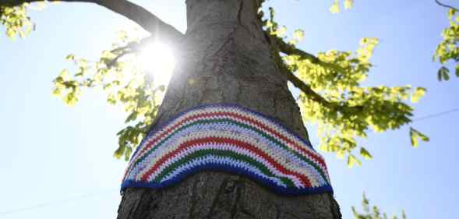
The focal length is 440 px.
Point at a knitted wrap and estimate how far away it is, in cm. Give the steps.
Location: (227, 151)
Edges: (138, 146), (322, 157)
Apparent size = sqrt((322 - 138)**2 + (157 - 146)**2) = 184 px
Real size ~ 48.0 cm
Depth = focal length * real size / apparent size = 440 * 48.0 / 184 = 114.8 cm
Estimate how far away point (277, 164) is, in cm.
111.6
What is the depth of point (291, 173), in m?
1.107
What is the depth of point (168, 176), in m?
1.072
